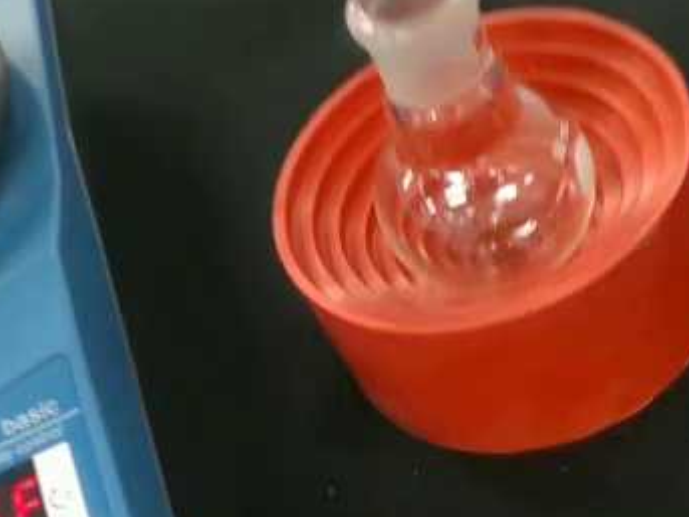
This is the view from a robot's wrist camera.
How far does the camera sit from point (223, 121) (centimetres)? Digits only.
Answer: 39.3
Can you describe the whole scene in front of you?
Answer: A clear, round glass flask with a frosted neck sits in a red ribbed stand on a dark surface. Part of a blue device with a red lit display is visible along the left side.
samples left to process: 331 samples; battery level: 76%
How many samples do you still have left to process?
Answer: I have 331 samples left to process.
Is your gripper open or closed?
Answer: I can't tell, because no part of my gripper is visible in the photo.
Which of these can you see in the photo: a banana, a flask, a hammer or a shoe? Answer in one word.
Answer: Flask
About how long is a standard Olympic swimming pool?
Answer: 50 metres
